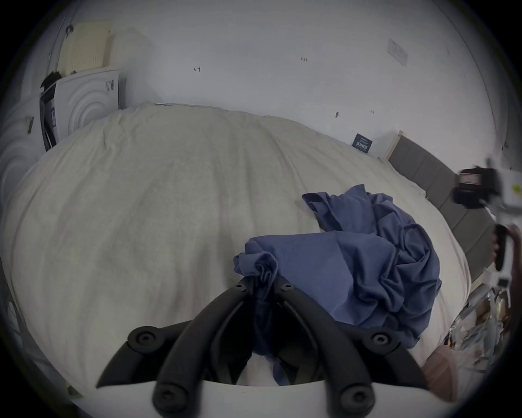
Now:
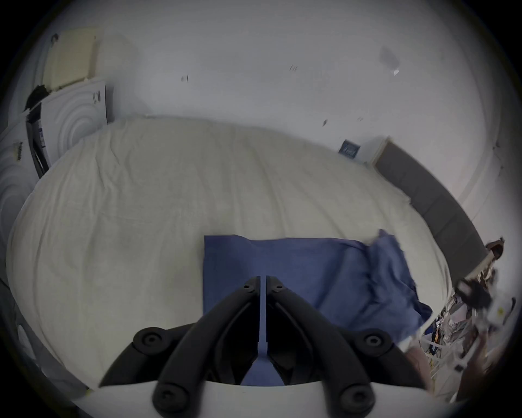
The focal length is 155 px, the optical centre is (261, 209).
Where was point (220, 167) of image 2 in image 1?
[228, 135]
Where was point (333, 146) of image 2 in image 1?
[345, 139]
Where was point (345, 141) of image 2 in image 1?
[357, 135]
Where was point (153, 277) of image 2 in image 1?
[128, 219]
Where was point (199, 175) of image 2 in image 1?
[205, 139]
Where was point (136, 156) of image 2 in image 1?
[144, 127]
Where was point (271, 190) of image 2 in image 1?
[283, 156]
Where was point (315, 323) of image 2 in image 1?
on the gripper
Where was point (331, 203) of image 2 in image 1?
[348, 178]
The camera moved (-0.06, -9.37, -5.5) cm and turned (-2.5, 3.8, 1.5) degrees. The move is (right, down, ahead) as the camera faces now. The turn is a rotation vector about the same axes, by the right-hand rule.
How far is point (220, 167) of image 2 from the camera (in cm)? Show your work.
Match in image 1: (228, 135)
Lens distortion: too large to triangulate
Depth by eye: about 42.4 cm
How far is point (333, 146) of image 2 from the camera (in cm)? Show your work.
Match in image 1: (345, 139)
Lens distortion: too large to triangulate
Depth by eye: about 106.5 cm
